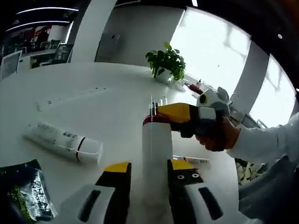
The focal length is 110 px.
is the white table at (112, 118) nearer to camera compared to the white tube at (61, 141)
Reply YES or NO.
NO

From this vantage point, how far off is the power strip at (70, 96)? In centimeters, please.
The camera sees the power strip at (70, 96) at a depth of 26.3 cm.

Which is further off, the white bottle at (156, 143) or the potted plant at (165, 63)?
Of the white bottle at (156, 143) and the potted plant at (165, 63), the one with the larger depth is the potted plant.

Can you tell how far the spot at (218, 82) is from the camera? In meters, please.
The depth of the spot at (218, 82) is 1.839 m.

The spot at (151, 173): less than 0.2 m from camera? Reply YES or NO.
YES

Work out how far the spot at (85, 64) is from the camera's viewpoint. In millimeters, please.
The camera is separated from the spot at (85, 64) by 649 mm.

